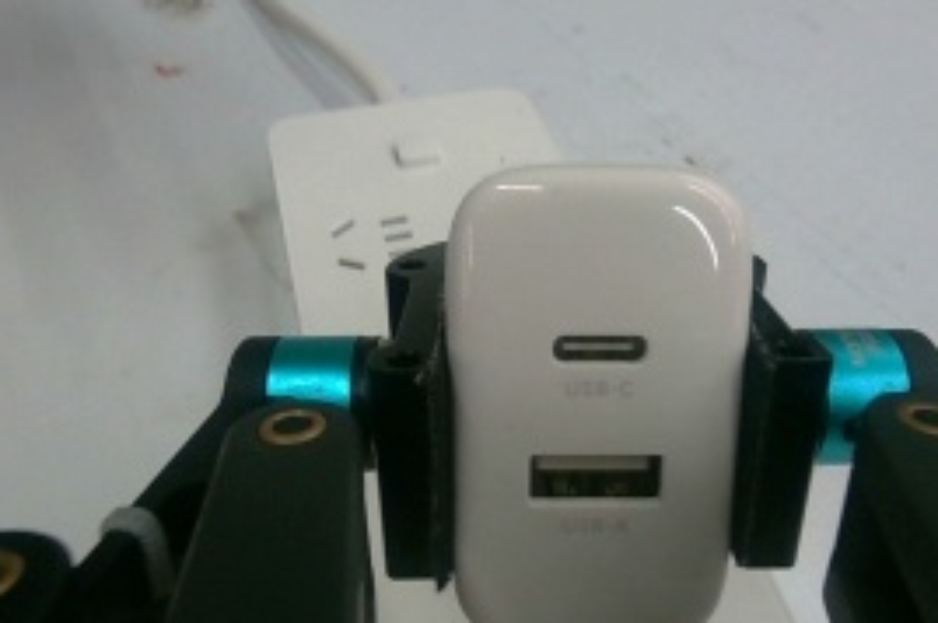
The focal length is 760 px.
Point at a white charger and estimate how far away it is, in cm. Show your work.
Position in the image: (596, 400)
Edge pixels: (456, 406), (740, 406)
Size in the image = 740 - 456 = 284 px
Real size ≈ 3.4 cm
Depth = focal length × real size / size in the image = 760 × 3.4 / 284 = 9.1 cm
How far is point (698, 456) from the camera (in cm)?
9.2
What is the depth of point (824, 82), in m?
0.323
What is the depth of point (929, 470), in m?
0.069
